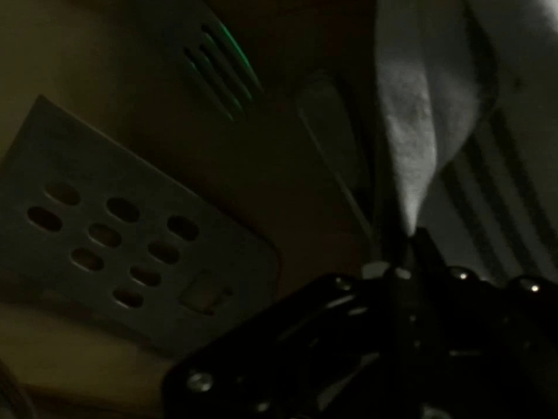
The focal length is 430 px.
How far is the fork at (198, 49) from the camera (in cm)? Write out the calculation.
Actual size ≈ 2.6 cm
Opposite edges: (179, 67), (225, 26)
Size in pixels = √((225 - 179)² + (67 - 26)²) = 62 px
Depth = focal length · actual size / size in pixels = 430 · 2.6 / 62 = 18.0 cm
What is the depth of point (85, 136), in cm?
18.1
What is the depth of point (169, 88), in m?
0.186
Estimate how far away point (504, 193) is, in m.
0.164
